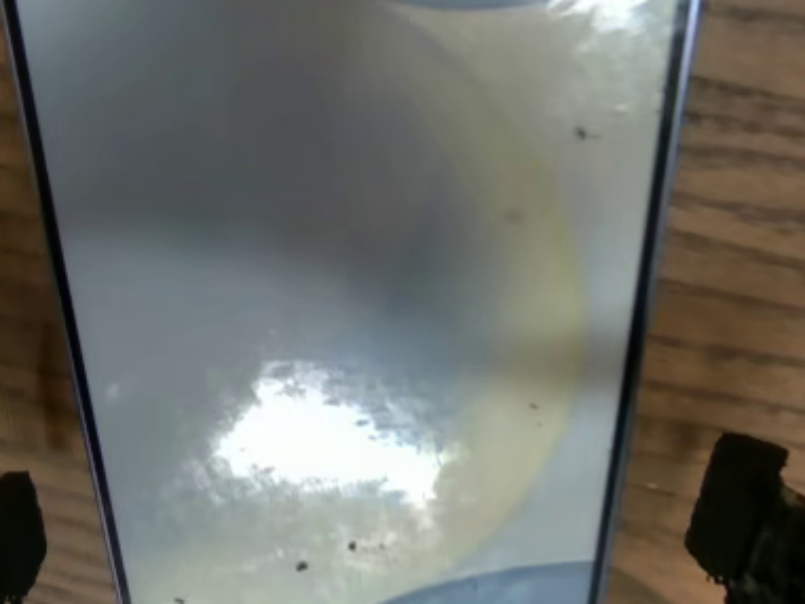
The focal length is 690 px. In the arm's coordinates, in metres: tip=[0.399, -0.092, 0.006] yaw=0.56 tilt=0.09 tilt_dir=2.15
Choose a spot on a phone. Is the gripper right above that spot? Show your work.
Phone: pixel (349, 77)
Where the gripper would land: (337, 484)
Gap right in the picture ≈ 0.001 m
Gap up in the picture ≈ 0.058 m
Picture right, in the arm's axes = (cos(yaw), sin(yaw)) = (cos(0.56), sin(0.56)) = (0.847, 0.531)
Picture up, in the arm's axes = (-sin(yaw), cos(yaw)) = (-0.531, 0.847)
Move = gap right · picture right + gap up · picture up = 0.001 · (0.847, 0.531) + 0.058 · (-0.531, 0.847) = (-0.030, 0.050) m
Target = tip + move = (0.399, -0.092) + (-0.030, 0.050) = (0.369, -0.042) m
Distance to move = √((-0.030)² + 0.050²) = 0.058 m
Lined up (within 0.02 m)? 0.058 ≥ 0.02, so no
